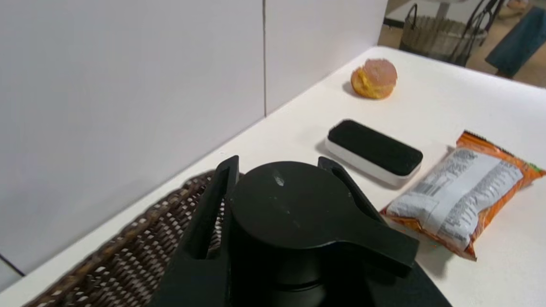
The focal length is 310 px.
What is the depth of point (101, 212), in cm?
37.7
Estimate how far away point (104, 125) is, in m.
0.33
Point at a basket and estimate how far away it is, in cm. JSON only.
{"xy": [440, 39], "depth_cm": 112.2}
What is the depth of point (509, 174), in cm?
34.7
